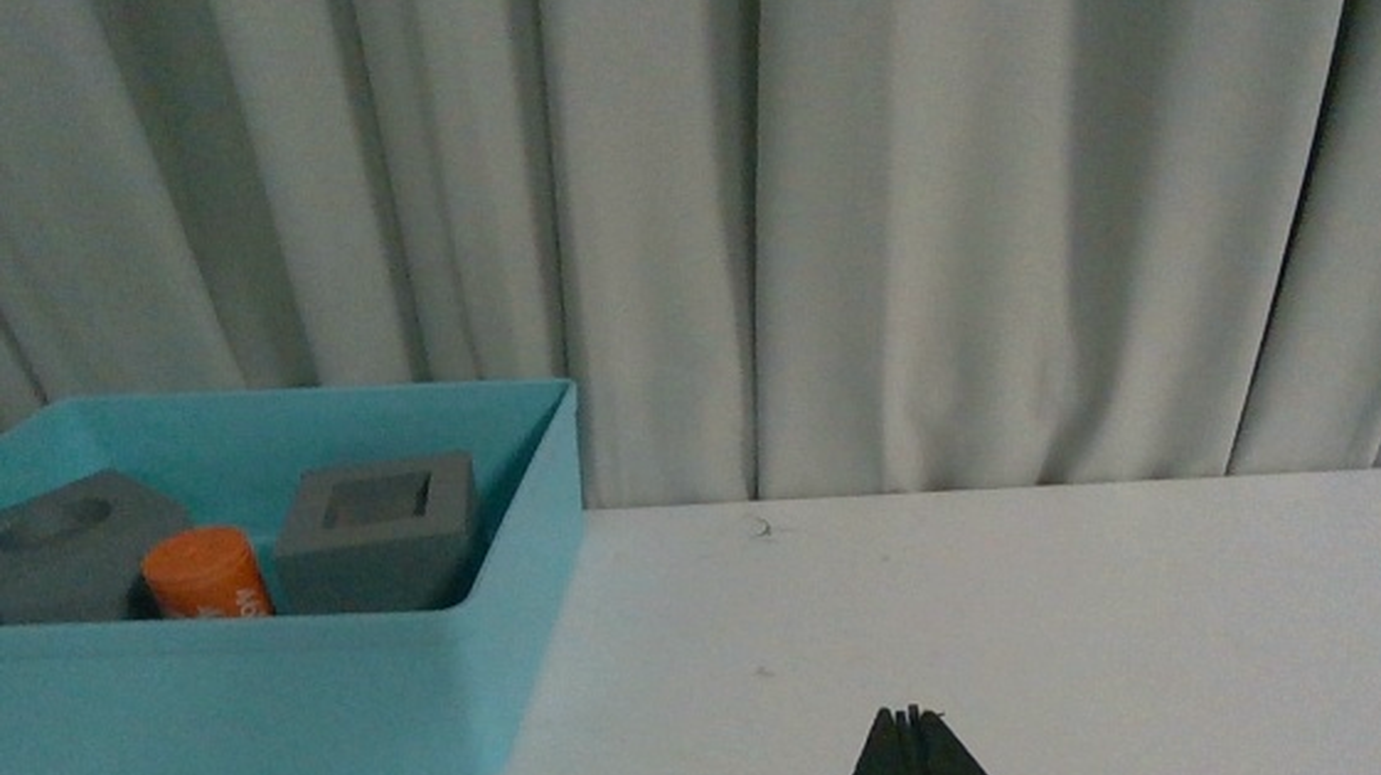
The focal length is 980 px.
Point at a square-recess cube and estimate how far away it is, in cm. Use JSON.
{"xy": [380, 535], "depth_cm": 48.2}
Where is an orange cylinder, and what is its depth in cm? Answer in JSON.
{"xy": [200, 572], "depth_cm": 46.3}
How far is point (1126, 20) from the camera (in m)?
0.52
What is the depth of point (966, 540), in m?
0.63
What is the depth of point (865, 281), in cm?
57.5
